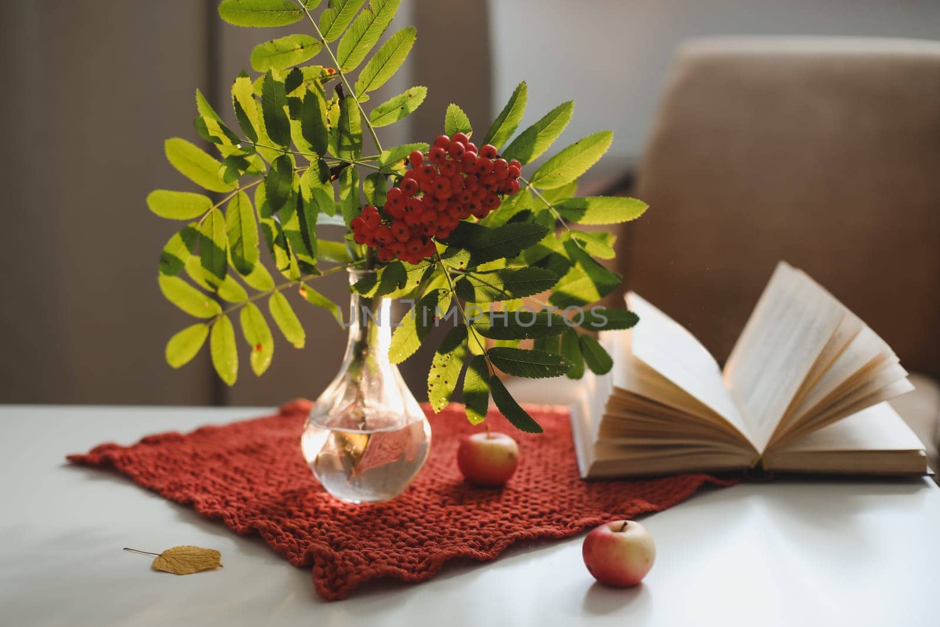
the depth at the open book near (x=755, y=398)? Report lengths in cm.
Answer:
106.4 centimeters
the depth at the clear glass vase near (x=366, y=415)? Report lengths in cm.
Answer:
91.5 centimeters
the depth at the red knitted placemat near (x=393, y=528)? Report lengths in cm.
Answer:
89.0 centimeters
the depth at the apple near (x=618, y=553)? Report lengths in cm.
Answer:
81.2 centimeters
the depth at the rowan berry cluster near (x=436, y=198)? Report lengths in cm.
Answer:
79.8 centimeters
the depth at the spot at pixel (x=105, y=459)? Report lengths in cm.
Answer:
101.7 centimeters
